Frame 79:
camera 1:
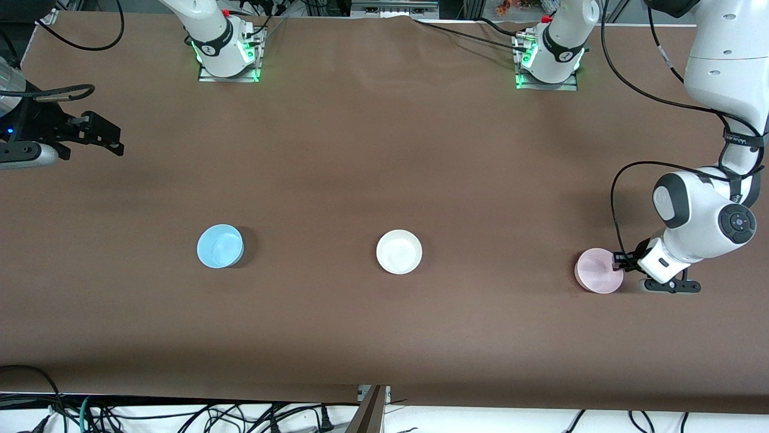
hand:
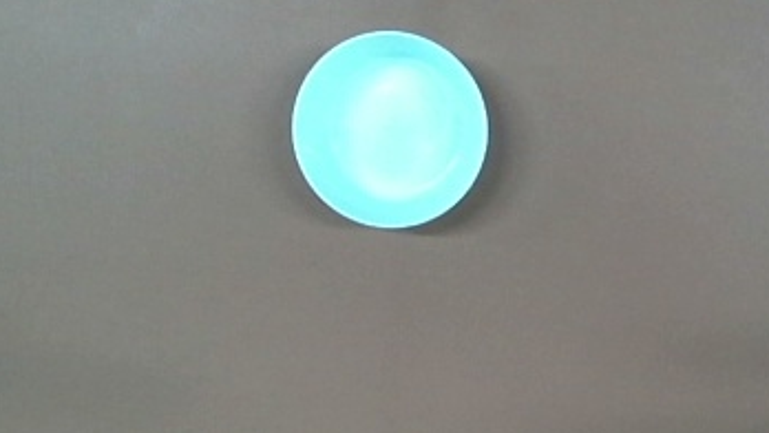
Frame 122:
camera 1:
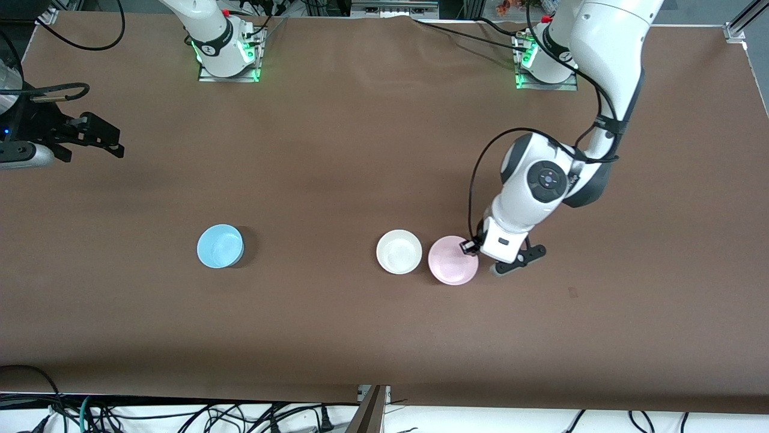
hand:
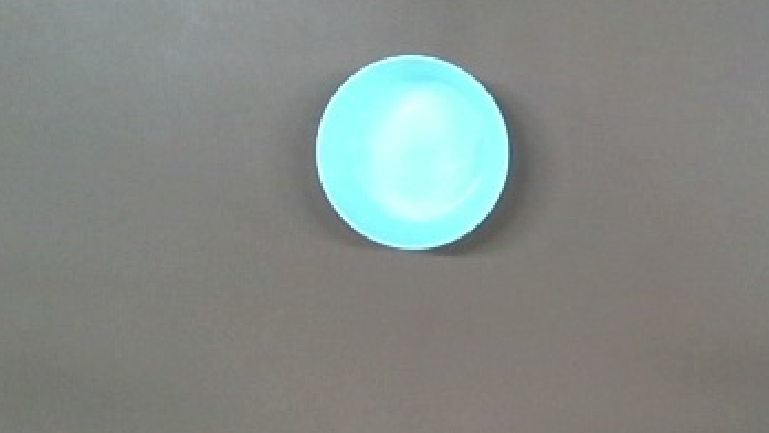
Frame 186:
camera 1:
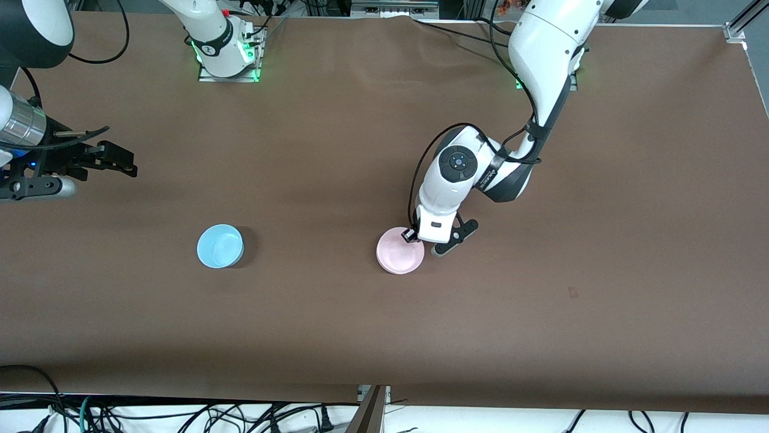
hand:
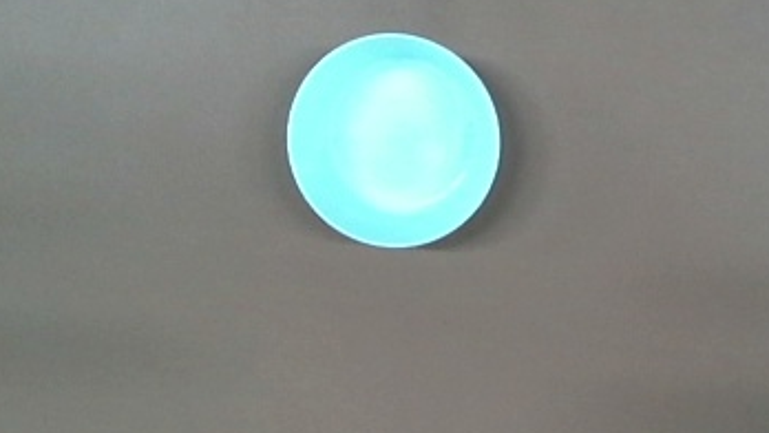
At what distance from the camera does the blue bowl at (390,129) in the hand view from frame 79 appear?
56.0 centimeters
